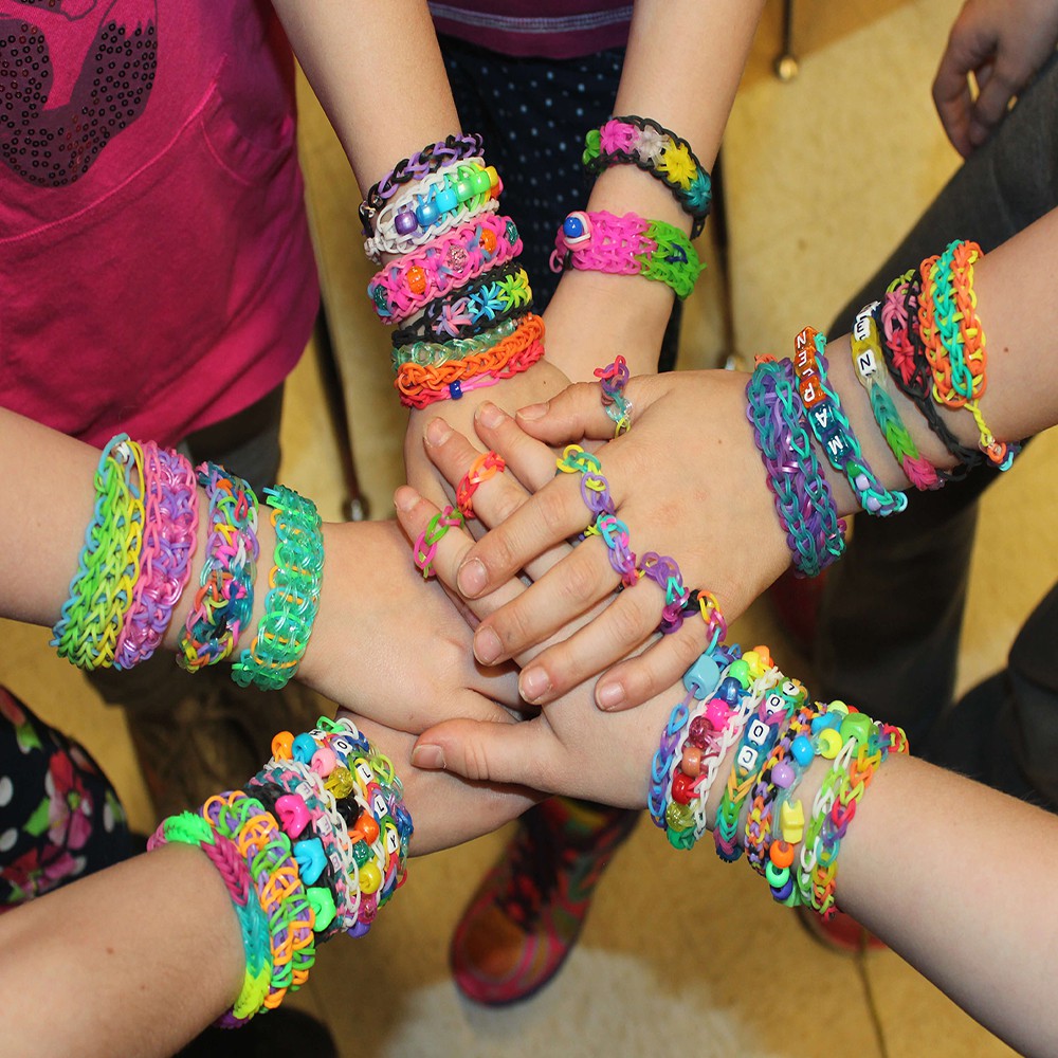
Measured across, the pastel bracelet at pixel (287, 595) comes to 14 mm.
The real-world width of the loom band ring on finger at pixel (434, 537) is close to 5 mm.
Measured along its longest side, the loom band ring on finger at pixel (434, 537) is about 19 mm.
